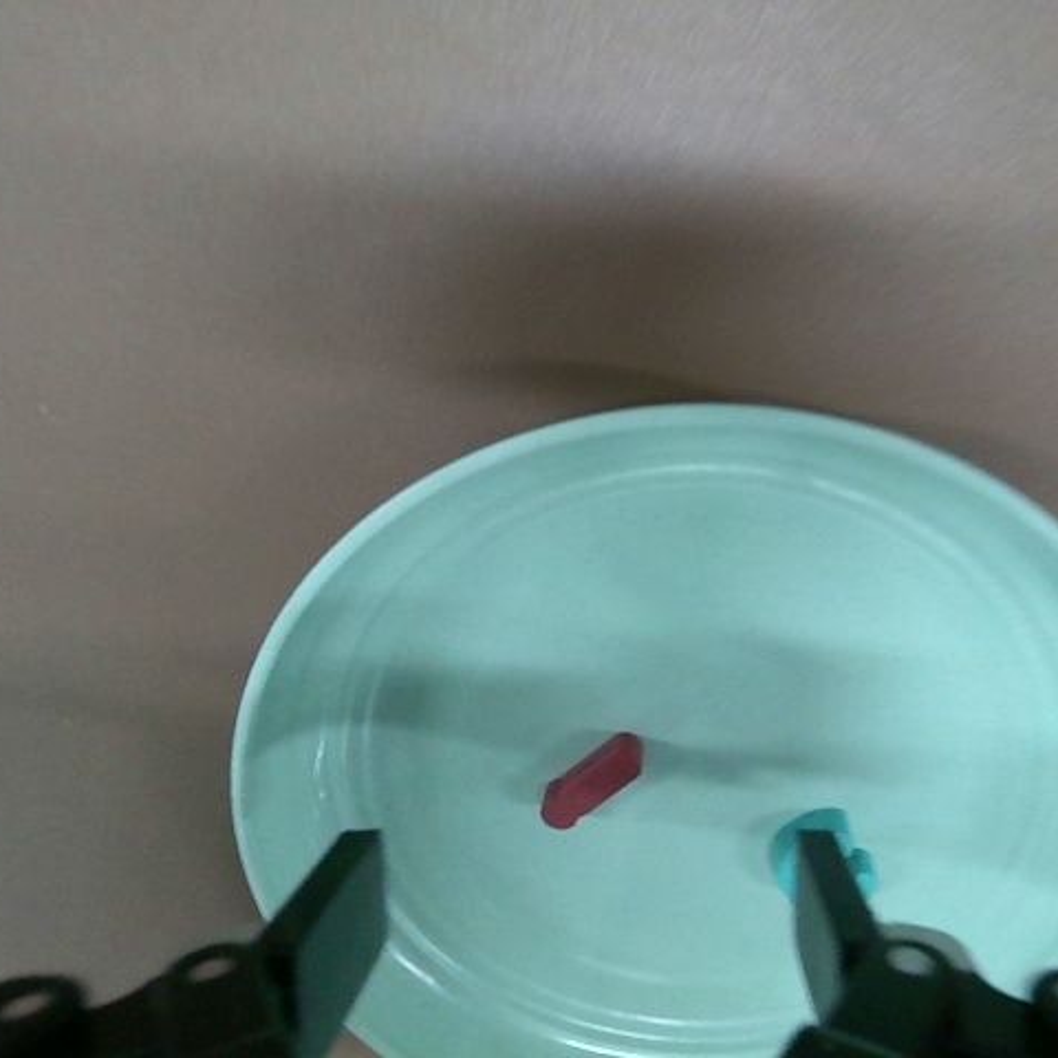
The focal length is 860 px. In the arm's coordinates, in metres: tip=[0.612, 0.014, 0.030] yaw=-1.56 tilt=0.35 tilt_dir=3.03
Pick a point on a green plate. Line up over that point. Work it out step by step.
Green plate: pixel (988, 574)
Where the gripper would land: (602, 761)
Error right in the picture ≈ 0.078 m
Error up in the picture ≈ 0.047 m
Picture right, in the arm's axes = (cos(yaw), sin(yaw)) = (cos(-1.56), sin(-1.56)) = (0.011, -1.000)
Picture up, in the arm's axes = (-sin(yaw), cos(yaw)) = (1.000, 0.011)
Move = error right · picture right + error up · picture up = 0.078 · (0.011, -1.000) + 0.047 · (1.000, 0.011) = (0.048, -0.077) m
New position = tip + move = (0.612, 0.014) + (0.048, -0.077) = (0.660, -0.063) m
Distance to move = √(0.048² + (-0.077)²) = 0.091 m
Lined up before moving (within 0.02 m)? 0.091 ≥ 0.02, so no
